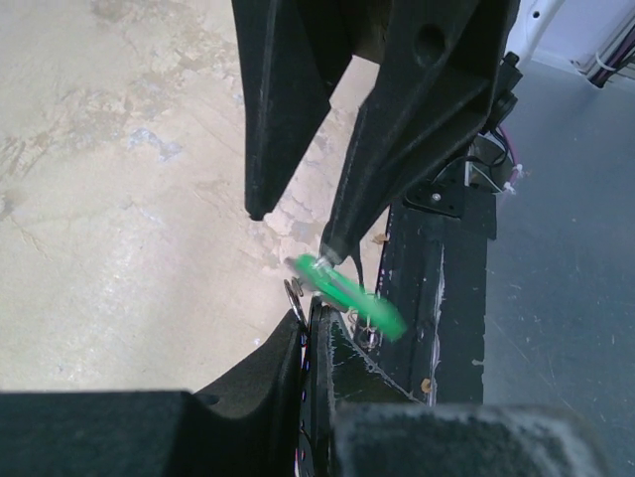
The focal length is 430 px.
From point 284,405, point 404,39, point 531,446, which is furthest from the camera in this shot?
point 404,39

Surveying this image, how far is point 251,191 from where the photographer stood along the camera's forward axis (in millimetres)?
148

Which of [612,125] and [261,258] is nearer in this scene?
[261,258]

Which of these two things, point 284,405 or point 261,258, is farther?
point 261,258

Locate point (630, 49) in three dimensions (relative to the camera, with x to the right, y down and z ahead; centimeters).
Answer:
(47.4, -28.6, 61.8)

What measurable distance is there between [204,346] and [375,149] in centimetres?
29.8

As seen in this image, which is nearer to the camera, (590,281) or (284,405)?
(284,405)

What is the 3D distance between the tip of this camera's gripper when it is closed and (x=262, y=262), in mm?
273

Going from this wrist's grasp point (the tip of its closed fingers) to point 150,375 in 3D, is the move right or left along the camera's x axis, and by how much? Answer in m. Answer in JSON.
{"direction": "left", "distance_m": 0.135}

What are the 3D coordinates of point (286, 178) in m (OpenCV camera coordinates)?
(-0.011, -0.022, 0.157)

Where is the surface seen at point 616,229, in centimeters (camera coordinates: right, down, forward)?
(37.5, -1.2, 51.2)

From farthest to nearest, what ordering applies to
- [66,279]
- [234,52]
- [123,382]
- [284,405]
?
[234,52]
[66,279]
[123,382]
[284,405]

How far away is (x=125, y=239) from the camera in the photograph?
405mm

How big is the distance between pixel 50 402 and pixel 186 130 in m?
0.482

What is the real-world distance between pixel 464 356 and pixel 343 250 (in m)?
0.308

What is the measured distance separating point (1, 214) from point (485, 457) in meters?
0.475

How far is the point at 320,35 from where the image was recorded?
0.137m

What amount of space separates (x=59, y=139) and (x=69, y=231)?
0.113 meters

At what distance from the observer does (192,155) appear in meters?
0.466

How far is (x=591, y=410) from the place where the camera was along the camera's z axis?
38.9cm

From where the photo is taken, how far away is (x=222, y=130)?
0.490 m

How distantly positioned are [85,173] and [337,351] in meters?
0.416

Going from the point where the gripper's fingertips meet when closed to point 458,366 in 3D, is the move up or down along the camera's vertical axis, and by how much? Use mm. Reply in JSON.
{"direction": "down", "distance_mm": 93}

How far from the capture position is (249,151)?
14.1 centimetres

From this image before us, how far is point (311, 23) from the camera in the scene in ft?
0.427

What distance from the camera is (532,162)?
1.785ft

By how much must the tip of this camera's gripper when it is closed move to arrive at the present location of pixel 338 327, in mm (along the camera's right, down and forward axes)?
(7, 0, -28)
